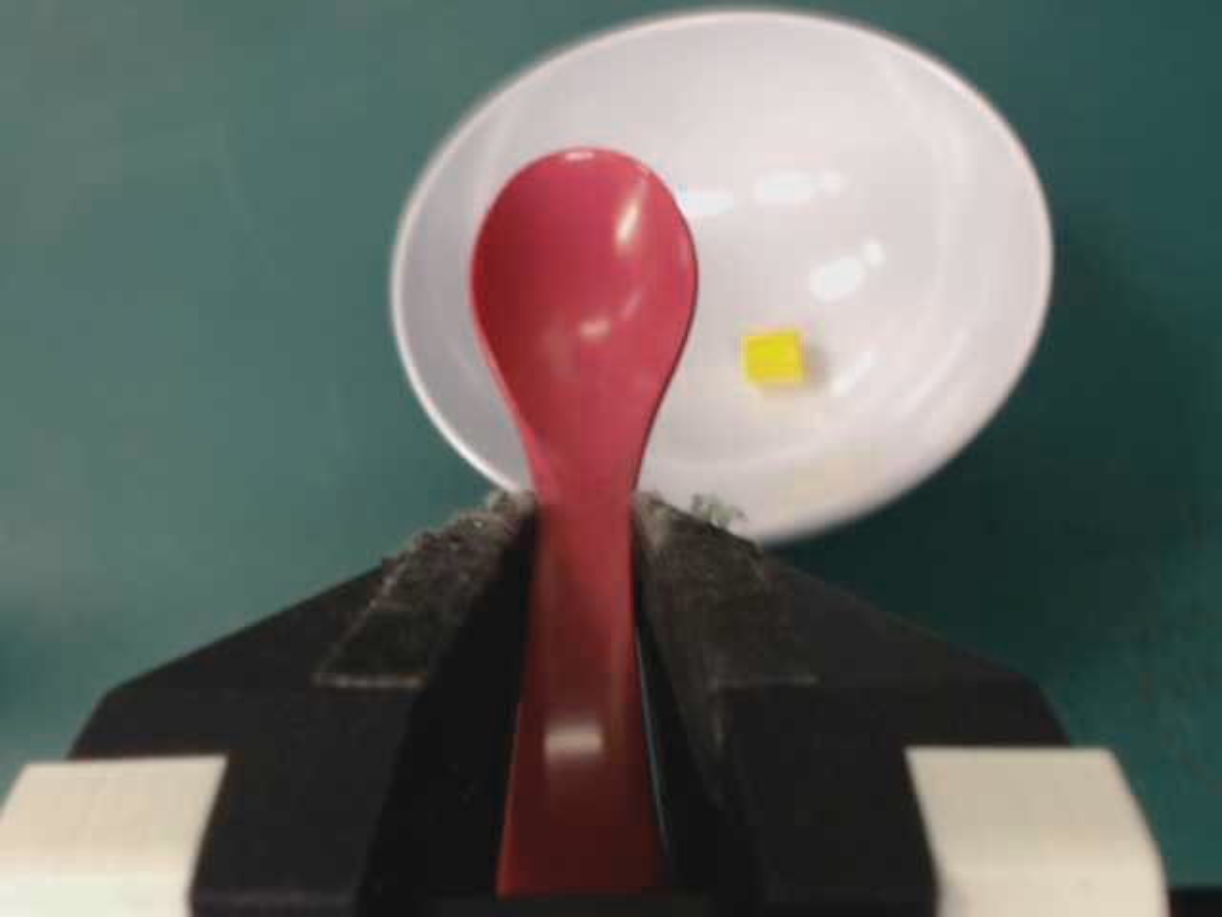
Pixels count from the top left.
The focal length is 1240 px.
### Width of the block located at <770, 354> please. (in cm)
1.7

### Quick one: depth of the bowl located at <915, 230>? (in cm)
33.2

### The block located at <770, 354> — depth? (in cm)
33.8

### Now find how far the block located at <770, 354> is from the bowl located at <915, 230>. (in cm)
5.1

